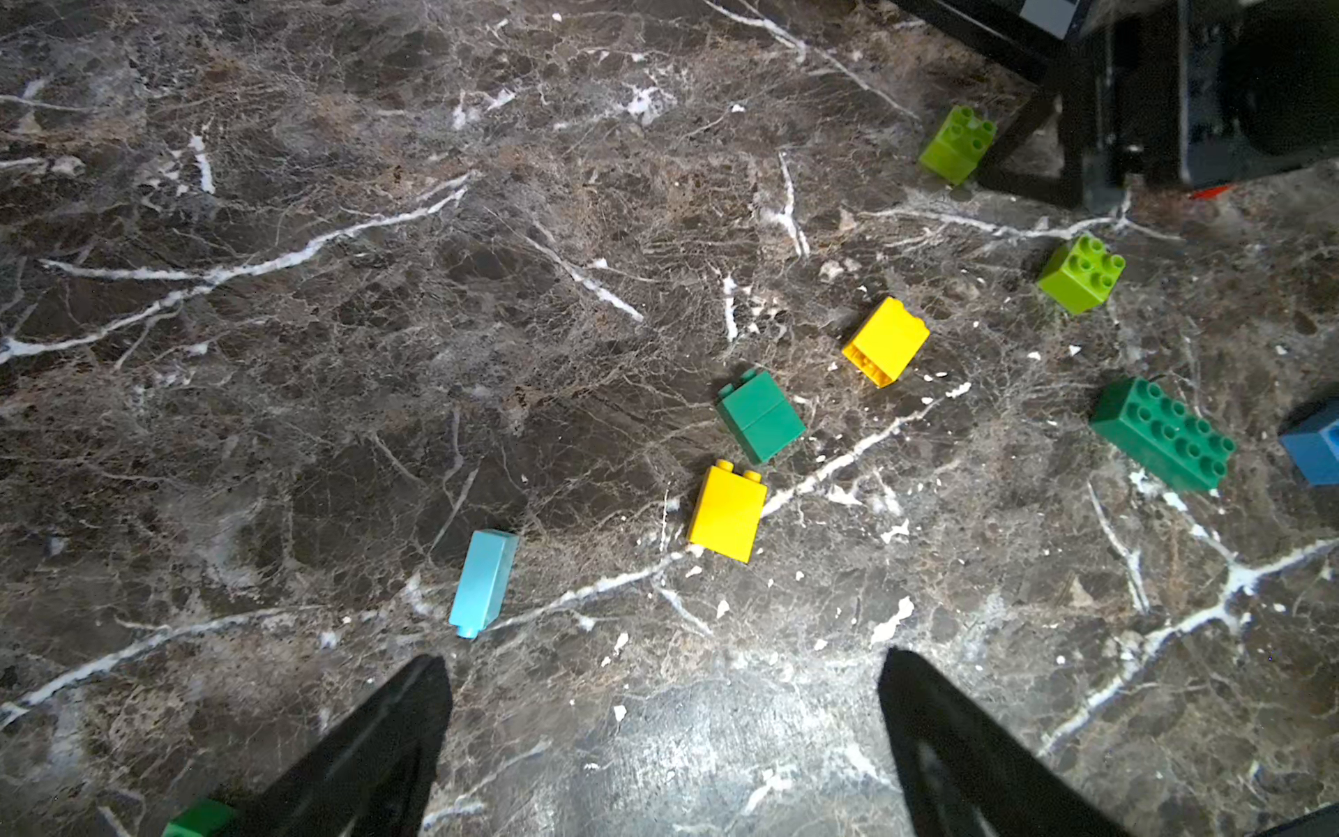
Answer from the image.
Viewing this image upside down (turned, not mirrored), which side of the small dark green plastic brick at (x=1146, y=423) is the small yellow brick at (x=886, y=344) on, right or left? Format: JSON
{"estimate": "right"}

Would nudging the camera rightward bring the small dark green plastic brick at (x=1146, y=423) closer to the middle of the view? Format: JSON
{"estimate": "yes"}

Which half of the photo would you search to find the lime brick at (x=1081, y=274), right or left? Format: JSON
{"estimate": "right"}

If this photo were placed immediately to the left of another photo, would the small yellow brick at (x=886, y=344) be closer to the join than to this photo's outer edge? Format: JSON
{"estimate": "yes"}

Moving the lime brick at (x=1081, y=274) which way, left or right, would make it more off-centre in the picture? Format: JSON
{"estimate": "right"}

